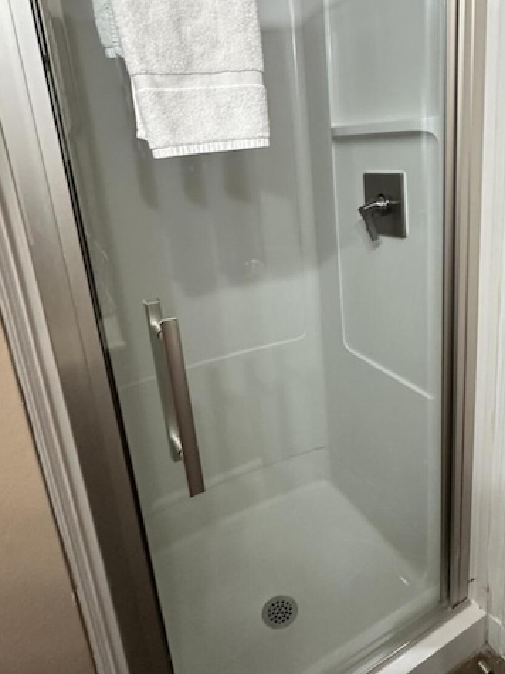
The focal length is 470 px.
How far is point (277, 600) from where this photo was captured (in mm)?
1523

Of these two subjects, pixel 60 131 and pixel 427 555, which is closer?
pixel 60 131

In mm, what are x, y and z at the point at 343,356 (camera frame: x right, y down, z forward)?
(344, 59, 1676)

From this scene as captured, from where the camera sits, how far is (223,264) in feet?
5.34

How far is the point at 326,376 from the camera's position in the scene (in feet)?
5.97

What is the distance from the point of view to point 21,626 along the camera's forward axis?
75cm

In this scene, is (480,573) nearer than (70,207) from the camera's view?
No

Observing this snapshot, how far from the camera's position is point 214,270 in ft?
5.31

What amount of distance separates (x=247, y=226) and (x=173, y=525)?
969 mm

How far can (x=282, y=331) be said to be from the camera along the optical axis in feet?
5.81

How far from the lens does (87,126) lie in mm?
879

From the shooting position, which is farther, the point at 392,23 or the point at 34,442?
the point at 392,23

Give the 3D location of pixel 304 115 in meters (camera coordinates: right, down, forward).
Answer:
(0.18, -0.77, 1.51)

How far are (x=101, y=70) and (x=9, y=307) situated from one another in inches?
20.8

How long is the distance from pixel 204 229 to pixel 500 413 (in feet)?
3.44

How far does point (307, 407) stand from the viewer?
6.17ft

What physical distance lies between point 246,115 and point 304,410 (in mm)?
1290

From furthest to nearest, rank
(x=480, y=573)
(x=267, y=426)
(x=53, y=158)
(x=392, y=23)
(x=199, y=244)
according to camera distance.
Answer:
(x=267, y=426)
(x=199, y=244)
(x=480, y=573)
(x=392, y=23)
(x=53, y=158)

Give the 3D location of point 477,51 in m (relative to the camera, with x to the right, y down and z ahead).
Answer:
(0.46, -0.58, 0.83)

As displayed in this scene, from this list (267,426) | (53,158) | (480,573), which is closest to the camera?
(53,158)

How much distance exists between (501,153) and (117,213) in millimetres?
986

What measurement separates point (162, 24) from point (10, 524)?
0.76 meters

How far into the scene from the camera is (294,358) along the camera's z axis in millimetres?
1816
